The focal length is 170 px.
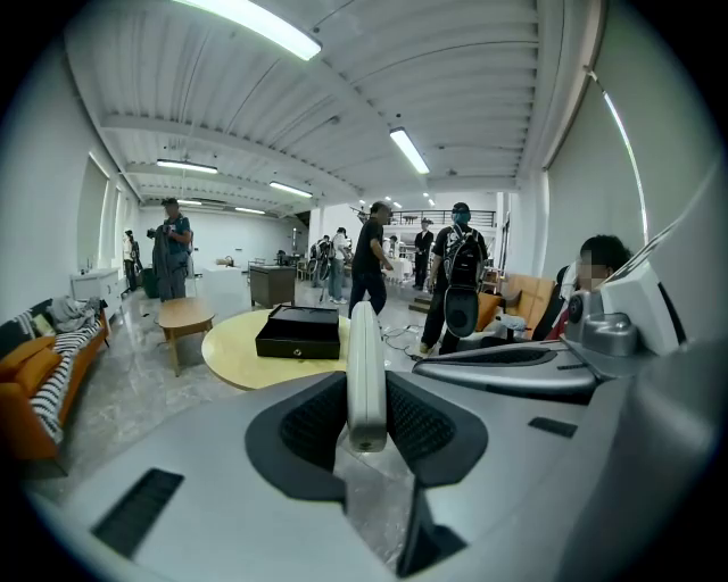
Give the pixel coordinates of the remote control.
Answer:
(365, 374)

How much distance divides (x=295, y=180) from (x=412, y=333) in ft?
14.914

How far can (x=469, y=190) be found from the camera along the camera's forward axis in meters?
3.280

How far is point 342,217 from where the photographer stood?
5708 millimetres

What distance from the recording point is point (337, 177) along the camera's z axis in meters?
3.874

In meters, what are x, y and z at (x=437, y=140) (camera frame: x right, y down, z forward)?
(1.230, -2.429, 2.139)

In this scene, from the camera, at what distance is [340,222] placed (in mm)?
5691

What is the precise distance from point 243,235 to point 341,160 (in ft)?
13.100

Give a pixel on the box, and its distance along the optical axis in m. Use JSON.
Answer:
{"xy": [299, 333], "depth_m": 0.606}

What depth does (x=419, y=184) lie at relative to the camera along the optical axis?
3.816 metres

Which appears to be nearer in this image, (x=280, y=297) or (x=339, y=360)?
(x=339, y=360)

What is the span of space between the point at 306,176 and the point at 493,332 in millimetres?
4906

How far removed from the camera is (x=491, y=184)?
115.93 inches

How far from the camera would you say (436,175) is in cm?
338.0

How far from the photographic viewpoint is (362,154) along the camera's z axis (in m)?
2.792

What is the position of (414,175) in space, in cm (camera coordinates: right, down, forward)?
(123.5, -266.3, 348.7)

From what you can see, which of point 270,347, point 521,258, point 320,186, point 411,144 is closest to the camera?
point 270,347

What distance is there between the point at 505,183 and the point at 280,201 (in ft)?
20.325

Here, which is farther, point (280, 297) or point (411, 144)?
point (280, 297)
